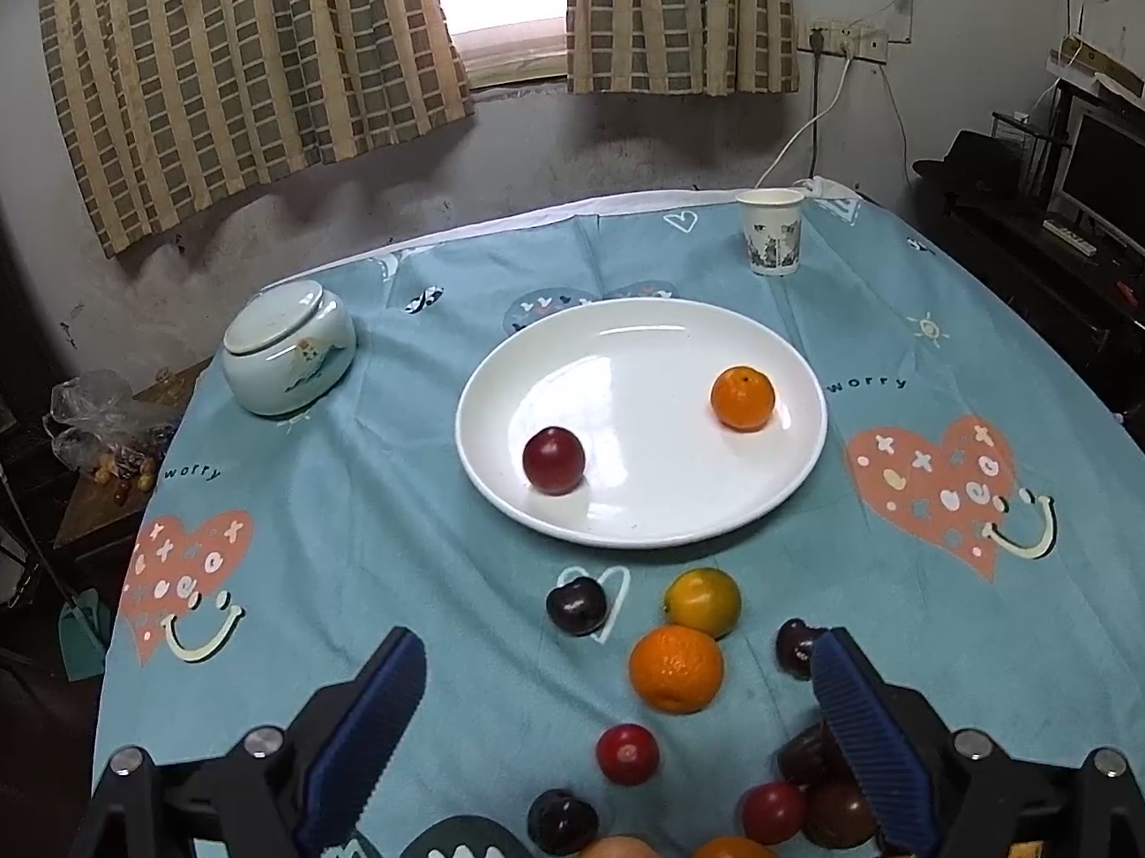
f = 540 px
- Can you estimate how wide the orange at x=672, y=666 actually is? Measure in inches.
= 1.8
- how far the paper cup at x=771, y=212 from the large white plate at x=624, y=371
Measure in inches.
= 9.1
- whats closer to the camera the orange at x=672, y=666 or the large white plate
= orange
